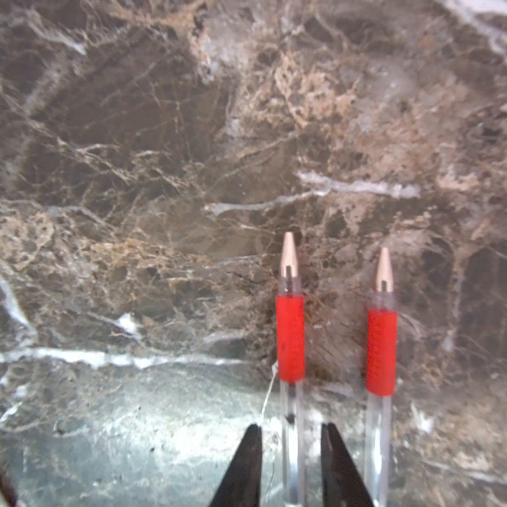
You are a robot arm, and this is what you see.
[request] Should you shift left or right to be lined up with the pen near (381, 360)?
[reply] Right
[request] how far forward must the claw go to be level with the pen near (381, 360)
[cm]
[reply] About 1.5cm
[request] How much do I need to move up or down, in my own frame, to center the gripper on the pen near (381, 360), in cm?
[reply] 0.9cm up
